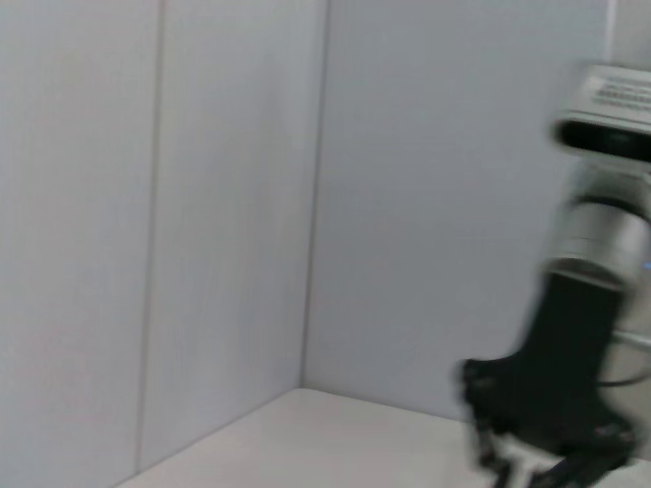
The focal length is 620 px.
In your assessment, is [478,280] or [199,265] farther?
[478,280]

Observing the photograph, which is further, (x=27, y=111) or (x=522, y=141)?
(x=522, y=141)

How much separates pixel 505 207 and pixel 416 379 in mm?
274

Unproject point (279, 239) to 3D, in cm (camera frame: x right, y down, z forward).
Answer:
(-5.3, -1.0, 83.7)

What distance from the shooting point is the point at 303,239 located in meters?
0.909

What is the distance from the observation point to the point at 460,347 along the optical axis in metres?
0.867

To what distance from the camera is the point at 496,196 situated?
0.830 meters

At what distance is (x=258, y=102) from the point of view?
2.454 ft

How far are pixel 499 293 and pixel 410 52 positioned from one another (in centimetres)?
35.3

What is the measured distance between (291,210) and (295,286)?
11.6 cm

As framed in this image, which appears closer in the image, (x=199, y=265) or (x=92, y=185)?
(x=92, y=185)

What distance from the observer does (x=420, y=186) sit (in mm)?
868

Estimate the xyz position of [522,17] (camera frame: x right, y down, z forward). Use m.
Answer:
(0.261, -0.294, 0.801)

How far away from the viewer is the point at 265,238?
80.3cm

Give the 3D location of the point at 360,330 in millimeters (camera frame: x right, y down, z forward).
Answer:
(63, 125, 921)

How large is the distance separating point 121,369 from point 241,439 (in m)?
0.218

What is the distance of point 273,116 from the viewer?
0.783 meters

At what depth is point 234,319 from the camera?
0.752 m

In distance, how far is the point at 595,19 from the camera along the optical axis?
2.526ft

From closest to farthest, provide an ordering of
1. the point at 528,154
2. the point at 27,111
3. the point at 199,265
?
the point at 27,111, the point at 199,265, the point at 528,154

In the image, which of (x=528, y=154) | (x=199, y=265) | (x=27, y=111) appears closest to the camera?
(x=27, y=111)

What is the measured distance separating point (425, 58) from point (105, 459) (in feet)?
2.075

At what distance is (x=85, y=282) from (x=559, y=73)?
0.619 m
